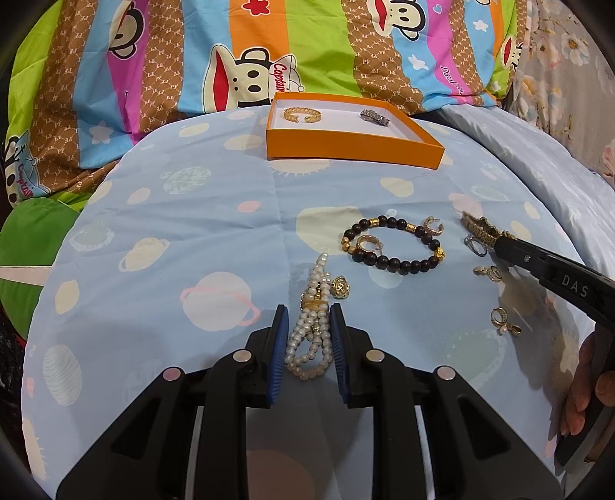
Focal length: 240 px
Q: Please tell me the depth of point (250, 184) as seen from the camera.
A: 20.4cm.
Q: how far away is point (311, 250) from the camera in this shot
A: 15.8cm.
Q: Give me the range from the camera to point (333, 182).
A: 20.9cm.
